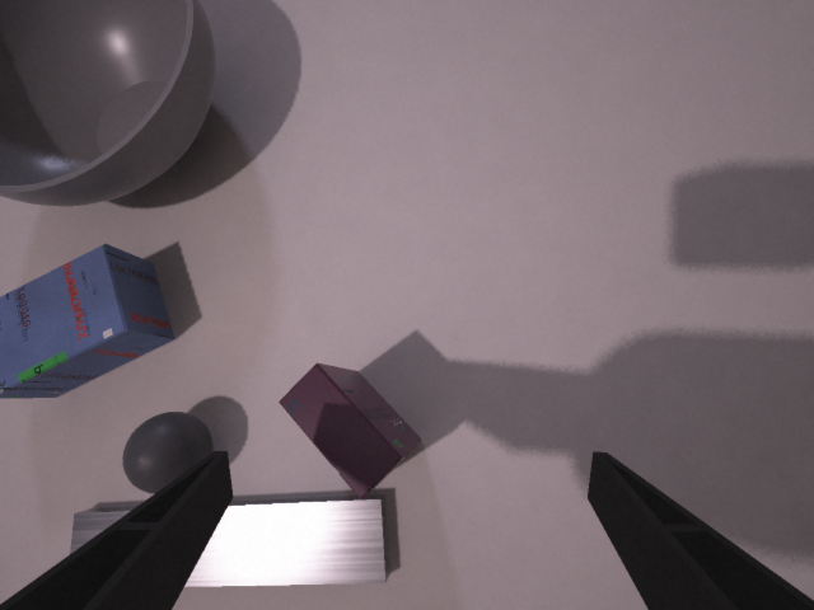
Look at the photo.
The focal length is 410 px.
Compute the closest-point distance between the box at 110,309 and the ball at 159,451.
3.5 centimeters
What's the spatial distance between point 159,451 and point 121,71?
21.4 centimeters
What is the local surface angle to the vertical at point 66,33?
39°
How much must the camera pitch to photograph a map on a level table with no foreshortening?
15°
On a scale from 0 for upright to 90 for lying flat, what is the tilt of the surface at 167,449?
54°
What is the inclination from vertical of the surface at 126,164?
6°
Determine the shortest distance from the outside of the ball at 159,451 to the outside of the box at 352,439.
5.0 centimeters
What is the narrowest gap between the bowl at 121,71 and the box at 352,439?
12.0 centimeters
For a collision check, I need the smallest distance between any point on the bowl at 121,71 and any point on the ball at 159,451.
9.8 centimeters
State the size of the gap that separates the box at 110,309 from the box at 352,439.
8.4 centimeters
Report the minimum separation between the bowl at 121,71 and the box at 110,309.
2.0 centimeters
